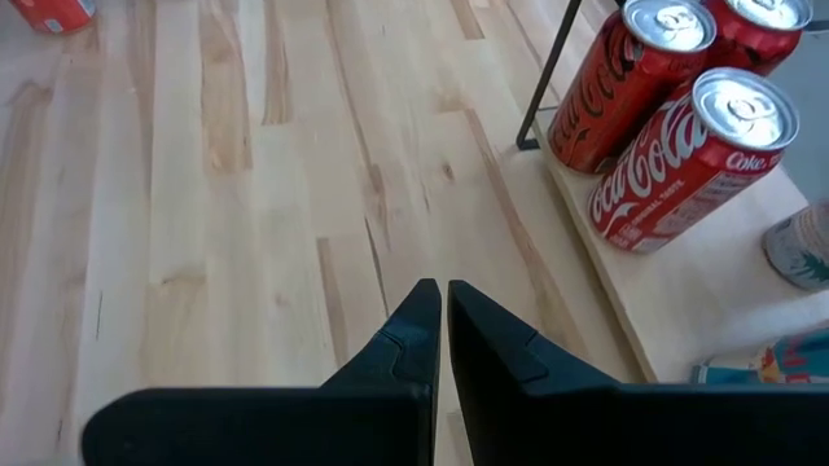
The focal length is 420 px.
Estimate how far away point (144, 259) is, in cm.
33.3
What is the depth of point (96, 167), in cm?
36.7
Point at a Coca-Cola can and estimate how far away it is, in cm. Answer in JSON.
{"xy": [709, 144], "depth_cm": 21.2}
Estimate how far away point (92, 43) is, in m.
0.433
